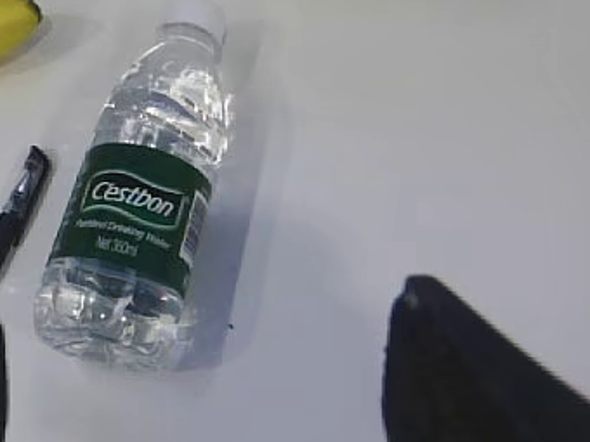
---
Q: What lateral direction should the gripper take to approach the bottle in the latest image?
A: left
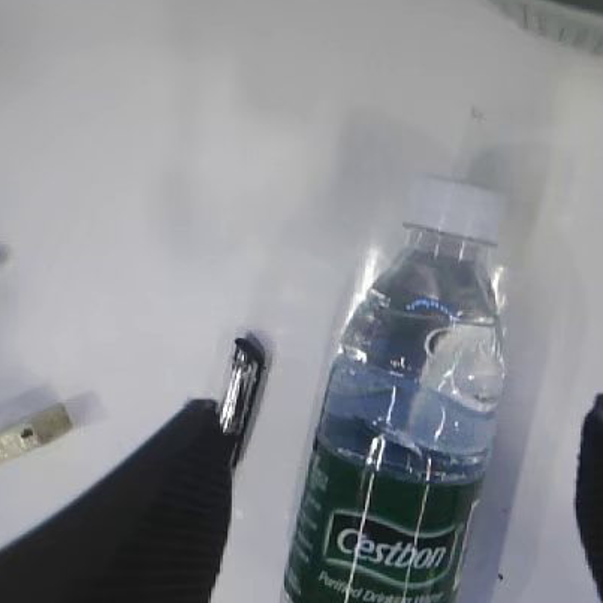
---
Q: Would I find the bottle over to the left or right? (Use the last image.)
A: right
